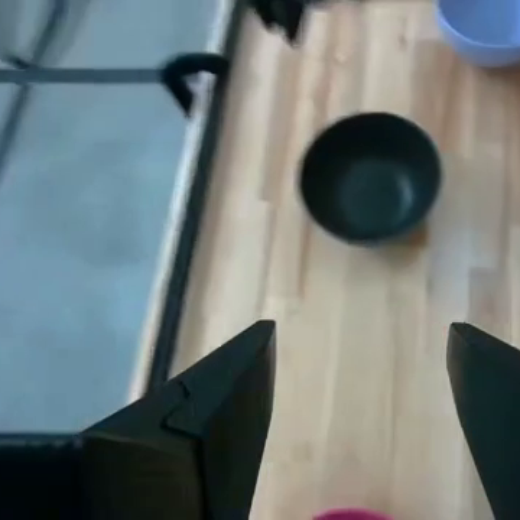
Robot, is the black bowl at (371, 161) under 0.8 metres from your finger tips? Yes.
